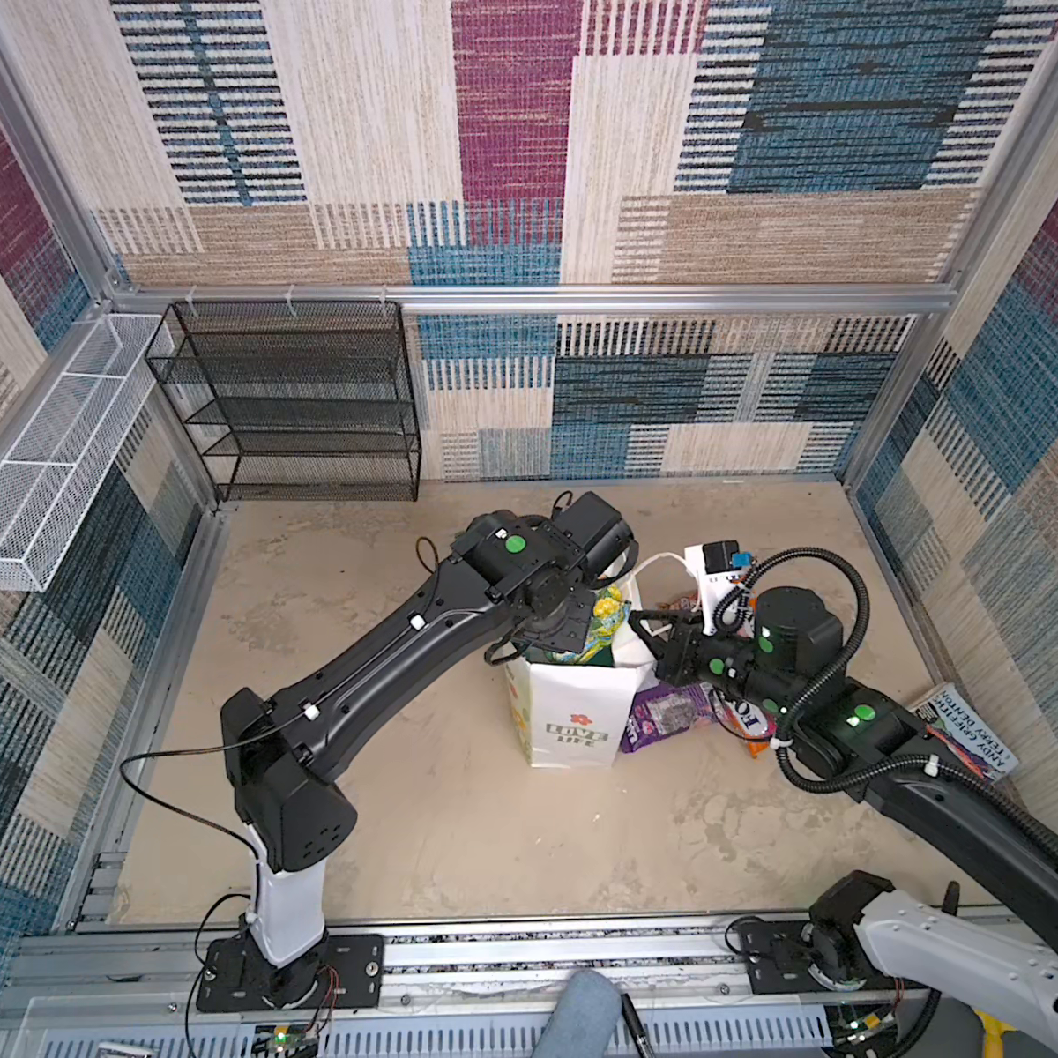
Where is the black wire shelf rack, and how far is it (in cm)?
(299, 399), 113.5 cm
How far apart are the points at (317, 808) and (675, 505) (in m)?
0.91
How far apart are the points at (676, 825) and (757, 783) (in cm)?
12.8
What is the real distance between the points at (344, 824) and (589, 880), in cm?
43.3
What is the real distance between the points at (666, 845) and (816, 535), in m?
0.62
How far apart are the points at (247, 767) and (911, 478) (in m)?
1.10
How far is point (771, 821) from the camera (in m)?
0.85
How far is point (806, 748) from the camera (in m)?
0.56
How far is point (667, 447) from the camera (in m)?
1.24
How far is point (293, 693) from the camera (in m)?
0.47
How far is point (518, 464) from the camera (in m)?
1.25
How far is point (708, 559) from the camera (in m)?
0.67
